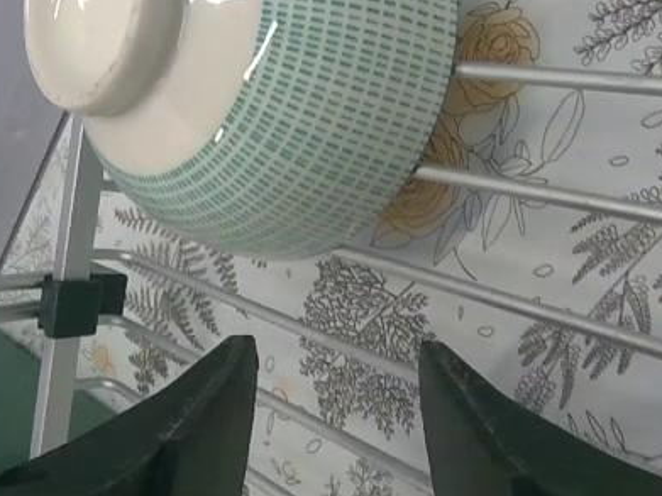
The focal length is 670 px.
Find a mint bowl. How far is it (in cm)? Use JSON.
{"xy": [273, 49], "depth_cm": 12.7}
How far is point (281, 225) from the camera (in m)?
0.15
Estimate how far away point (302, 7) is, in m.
0.13
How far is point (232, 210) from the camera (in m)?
0.14
